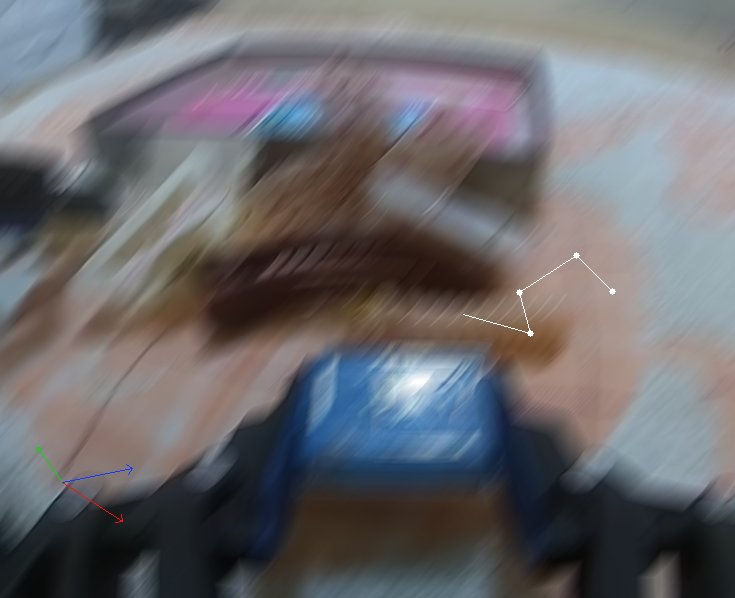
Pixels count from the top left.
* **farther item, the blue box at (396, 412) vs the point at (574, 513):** The blue box at (396, 412)
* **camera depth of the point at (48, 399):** 13.9cm
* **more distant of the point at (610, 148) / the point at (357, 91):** The point at (610, 148)
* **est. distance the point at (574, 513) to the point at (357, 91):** 18.9cm
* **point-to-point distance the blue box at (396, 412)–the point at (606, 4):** 285.9cm
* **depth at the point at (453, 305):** 15.1cm
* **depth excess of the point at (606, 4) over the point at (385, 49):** 160.3cm
